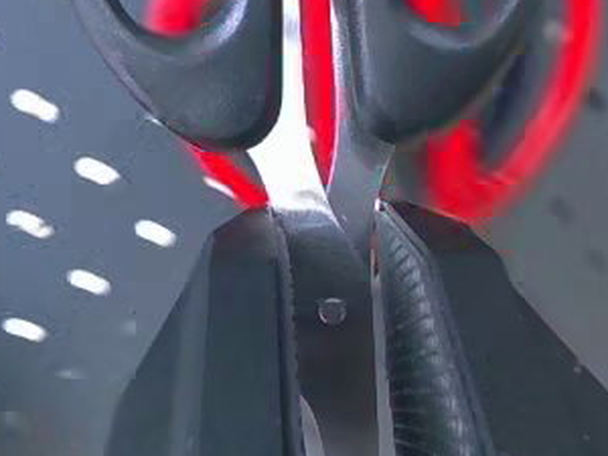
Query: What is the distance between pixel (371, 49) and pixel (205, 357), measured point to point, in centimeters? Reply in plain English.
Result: A string stretched from pixel (371, 49) to pixel (205, 357) would measure 3.7 centimeters.
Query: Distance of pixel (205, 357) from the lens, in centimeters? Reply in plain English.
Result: Pixel (205, 357) appears at a camera distance of 6.3 centimeters.
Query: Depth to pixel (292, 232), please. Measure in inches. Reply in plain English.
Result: From where the picture was taken, pixel (292, 232) is about 3.5 inches away.
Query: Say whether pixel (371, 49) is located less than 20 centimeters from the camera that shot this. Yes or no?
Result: Yes
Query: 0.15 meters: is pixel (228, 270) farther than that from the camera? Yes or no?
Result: No
